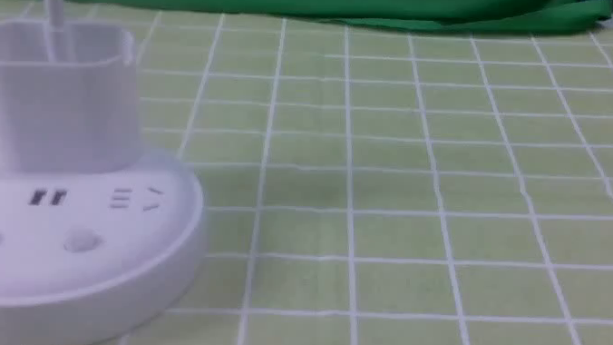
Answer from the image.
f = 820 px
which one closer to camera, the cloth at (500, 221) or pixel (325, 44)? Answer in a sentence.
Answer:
Looking at the cloth at (500, 221) and pixel (325, 44), the camera sits closer to the cloth at (500, 221).
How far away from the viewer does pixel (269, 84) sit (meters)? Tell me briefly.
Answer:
In camera coordinates, pixel (269, 84) has a depth of 0.548 meters.
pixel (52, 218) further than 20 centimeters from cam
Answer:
yes
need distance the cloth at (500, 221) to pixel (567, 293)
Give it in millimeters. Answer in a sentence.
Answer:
Measured in 3D, the distance from the cloth at (500, 221) to pixel (567, 293) is 61 millimeters.
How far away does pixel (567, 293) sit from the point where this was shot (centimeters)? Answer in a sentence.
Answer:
The estimated depth of pixel (567, 293) from the camera is 38.0 centimeters.
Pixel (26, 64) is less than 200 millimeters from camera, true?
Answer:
no
